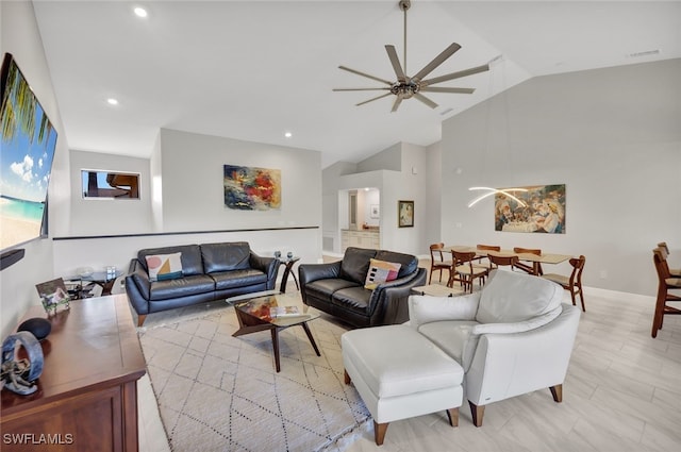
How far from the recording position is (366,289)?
3.42 m

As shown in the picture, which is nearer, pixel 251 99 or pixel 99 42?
pixel 99 42

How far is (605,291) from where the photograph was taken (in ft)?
16.0

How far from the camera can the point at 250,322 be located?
9.26 feet

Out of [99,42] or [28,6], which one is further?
[99,42]

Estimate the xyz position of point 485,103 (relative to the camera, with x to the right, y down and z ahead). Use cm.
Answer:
(313, -263, 627)

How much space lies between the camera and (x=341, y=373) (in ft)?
8.12

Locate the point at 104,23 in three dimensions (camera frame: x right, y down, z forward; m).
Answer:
(-2.29, -1.96, 2.83)

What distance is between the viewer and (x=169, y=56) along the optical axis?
11.2ft

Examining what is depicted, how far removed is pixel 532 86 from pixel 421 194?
152 inches

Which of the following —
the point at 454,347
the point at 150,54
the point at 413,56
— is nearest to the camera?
the point at 454,347

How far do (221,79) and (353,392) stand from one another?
13.6 ft

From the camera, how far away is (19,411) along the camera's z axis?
3.13ft

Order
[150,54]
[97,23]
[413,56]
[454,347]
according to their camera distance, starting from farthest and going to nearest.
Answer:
[413,56] > [150,54] > [97,23] > [454,347]

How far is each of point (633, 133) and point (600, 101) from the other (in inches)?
28.7

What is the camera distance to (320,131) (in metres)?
6.22

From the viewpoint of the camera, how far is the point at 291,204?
6.73 m

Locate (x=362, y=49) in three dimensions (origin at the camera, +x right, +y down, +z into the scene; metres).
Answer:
(0.30, -2.46, 4.05)

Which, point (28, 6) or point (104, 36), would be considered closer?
point (28, 6)

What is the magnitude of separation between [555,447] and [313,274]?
2.82 m

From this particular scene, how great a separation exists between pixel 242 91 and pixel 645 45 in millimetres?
5694

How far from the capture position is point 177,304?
11.9ft

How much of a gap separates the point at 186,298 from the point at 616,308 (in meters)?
5.91
